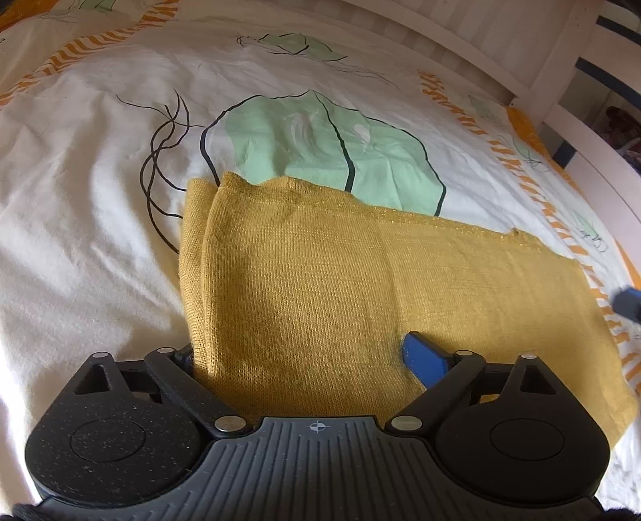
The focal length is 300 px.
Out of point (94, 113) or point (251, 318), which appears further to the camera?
point (94, 113)

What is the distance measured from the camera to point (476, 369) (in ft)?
0.269

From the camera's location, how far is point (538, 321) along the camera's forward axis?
174mm

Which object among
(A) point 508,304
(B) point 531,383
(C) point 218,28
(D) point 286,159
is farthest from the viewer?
(C) point 218,28

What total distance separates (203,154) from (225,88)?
153 millimetres

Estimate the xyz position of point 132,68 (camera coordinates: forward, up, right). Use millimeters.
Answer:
(259, 250, -232)

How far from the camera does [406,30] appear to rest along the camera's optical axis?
72.8 cm

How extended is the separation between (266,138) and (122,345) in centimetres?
19.6

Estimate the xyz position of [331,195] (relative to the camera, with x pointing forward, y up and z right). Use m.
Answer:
(0.202, 0.050, 0.010)

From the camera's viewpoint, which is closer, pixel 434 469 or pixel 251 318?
pixel 434 469

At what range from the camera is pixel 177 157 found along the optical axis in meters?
0.185

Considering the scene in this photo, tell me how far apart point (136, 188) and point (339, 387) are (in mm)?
154

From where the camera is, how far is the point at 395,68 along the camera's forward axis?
695 millimetres

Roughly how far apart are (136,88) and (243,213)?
0.231 m

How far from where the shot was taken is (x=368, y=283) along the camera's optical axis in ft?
0.489

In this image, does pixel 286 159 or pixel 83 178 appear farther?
pixel 286 159

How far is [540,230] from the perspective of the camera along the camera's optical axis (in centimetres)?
31.0

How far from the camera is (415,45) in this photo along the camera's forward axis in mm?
773

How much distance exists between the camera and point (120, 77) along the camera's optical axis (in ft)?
0.777

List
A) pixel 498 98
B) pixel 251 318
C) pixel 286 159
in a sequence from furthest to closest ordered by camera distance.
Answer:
pixel 498 98
pixel 286 159
pixel 251 318

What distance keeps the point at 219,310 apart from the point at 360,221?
10.9 centimetres

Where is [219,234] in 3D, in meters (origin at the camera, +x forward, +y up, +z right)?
(0.136, 0.016, -0.046)
